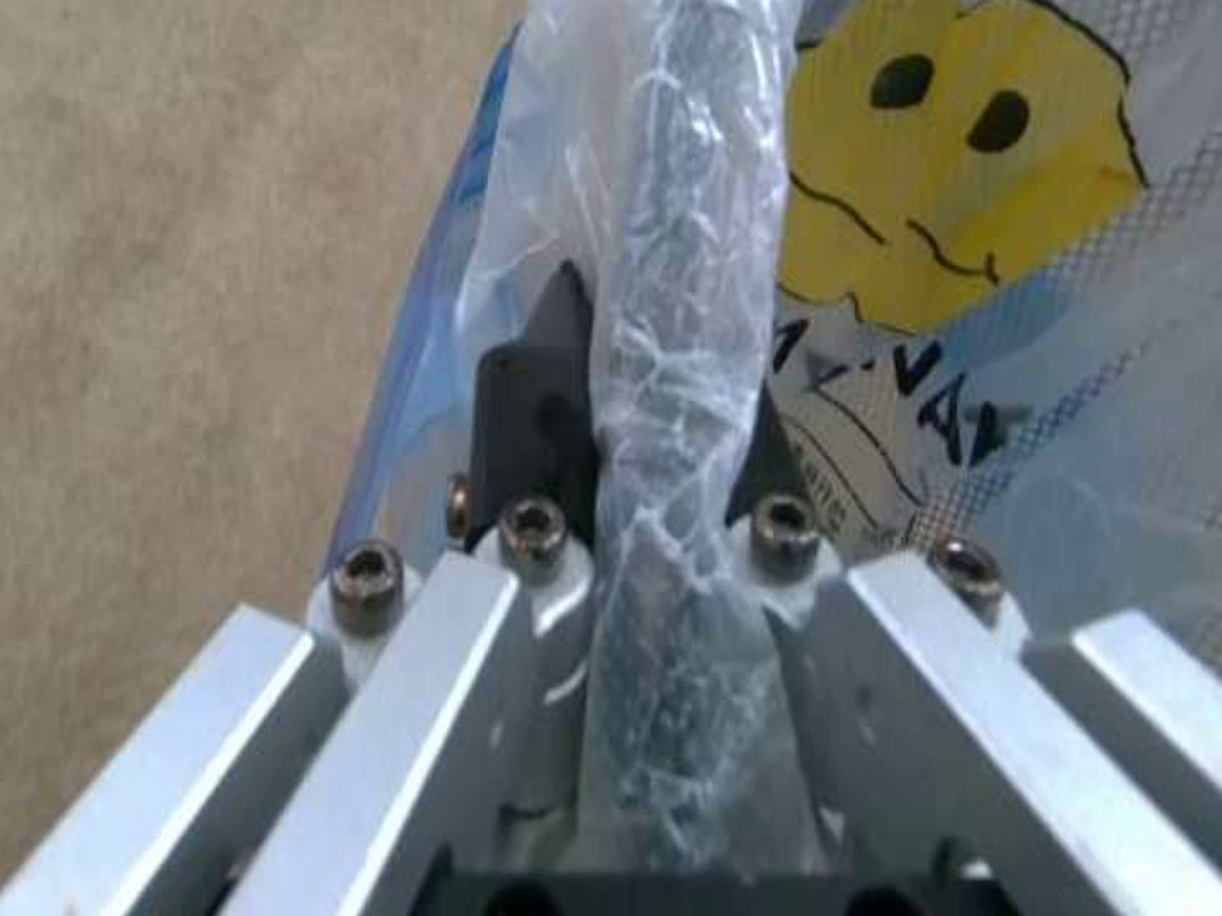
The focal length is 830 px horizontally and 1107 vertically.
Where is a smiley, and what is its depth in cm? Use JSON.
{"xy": [962, 143], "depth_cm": 18.9}
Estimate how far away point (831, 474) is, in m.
0.268
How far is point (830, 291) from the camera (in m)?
0.227
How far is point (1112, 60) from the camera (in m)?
0.168
